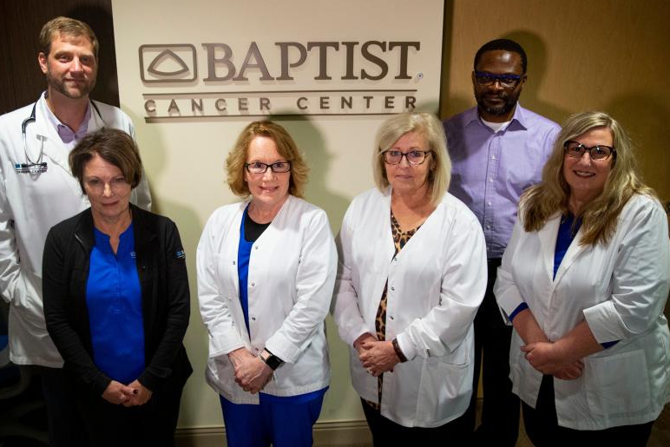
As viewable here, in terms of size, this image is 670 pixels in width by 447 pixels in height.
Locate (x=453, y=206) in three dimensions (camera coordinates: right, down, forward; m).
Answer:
(0.39, -0.06, 1.82)

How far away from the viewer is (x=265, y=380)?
6.03ft

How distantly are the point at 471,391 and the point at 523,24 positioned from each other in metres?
1.59

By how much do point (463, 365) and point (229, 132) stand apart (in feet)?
4.30

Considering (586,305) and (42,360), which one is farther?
(42,360)

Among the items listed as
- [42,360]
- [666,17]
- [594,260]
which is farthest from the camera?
[666,17]

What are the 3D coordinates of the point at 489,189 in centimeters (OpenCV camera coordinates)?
(62, -14, 218)

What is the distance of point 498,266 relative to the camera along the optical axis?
223cm

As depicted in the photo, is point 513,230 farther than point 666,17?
No

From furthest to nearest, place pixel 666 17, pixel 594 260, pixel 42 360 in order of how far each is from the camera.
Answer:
pixel 666 17 > pixel 42 360 > pixel 594 260

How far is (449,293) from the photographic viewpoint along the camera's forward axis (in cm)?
178

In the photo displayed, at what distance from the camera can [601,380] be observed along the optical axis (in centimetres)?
178

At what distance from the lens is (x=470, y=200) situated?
2.21 metres

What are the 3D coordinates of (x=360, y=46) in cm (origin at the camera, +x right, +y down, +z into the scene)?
(11, -73, 224)

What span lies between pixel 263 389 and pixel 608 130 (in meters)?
1.40

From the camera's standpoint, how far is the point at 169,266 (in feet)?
6.04

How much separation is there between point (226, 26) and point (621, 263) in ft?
5.47

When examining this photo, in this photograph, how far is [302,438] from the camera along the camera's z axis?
193 centimetres

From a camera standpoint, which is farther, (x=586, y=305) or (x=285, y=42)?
(x=285, y=42)

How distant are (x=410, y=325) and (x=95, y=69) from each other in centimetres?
145

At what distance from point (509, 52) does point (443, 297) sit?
0.98m

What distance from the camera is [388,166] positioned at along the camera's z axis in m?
1.82

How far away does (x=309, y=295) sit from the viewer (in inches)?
71.2
